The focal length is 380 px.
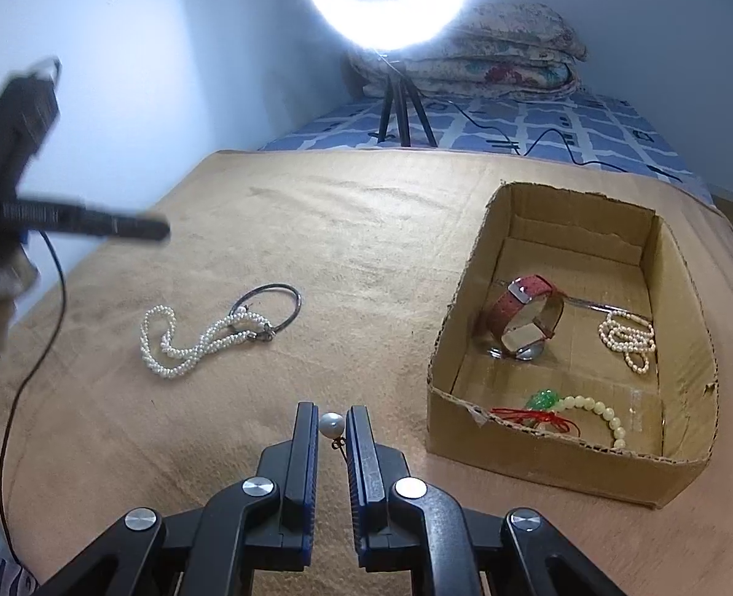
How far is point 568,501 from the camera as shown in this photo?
0.17 meters

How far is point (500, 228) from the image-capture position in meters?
0.34

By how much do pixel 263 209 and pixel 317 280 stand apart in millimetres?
210

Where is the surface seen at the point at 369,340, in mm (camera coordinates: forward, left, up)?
(292, -3, -33)

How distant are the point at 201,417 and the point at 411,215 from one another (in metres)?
0.32

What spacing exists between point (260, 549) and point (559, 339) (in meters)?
0.26

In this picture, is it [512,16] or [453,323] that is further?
[512,16]

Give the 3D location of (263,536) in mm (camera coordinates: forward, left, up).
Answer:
(64, 20, -49)

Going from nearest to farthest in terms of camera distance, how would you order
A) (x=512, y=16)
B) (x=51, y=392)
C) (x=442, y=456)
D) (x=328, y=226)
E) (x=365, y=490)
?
(x=365, y=490)
(x=442, y=456)
(x=51, y=392)
(x=328, y=226)
(x=512, y=16)

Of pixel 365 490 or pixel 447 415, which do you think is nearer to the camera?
pixel 365 490

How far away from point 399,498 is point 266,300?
0.29 meters

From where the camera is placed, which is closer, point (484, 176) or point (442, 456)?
point (442, 456)

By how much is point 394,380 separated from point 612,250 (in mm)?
257

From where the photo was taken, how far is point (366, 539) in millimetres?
67

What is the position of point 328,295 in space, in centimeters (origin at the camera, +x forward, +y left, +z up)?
(34.2, 3.4, 0.2)

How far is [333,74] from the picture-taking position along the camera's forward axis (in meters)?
1.07

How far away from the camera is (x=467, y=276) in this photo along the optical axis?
0.24 meters

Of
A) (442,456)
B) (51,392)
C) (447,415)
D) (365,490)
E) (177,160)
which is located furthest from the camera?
(177,160)

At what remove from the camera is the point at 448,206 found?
1.462ft

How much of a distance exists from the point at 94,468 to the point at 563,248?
46.5 centimetres

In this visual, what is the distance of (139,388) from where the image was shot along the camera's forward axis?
0.28 m

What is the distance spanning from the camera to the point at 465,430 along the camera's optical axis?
177mm

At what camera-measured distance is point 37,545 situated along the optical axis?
0.518 feet
